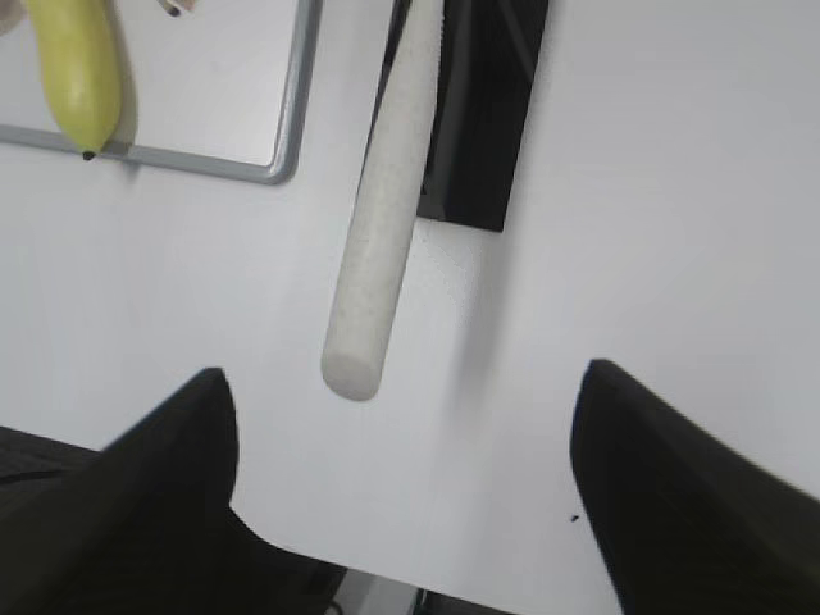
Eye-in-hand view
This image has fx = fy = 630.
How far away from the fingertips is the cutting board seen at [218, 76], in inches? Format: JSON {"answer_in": 10.6}
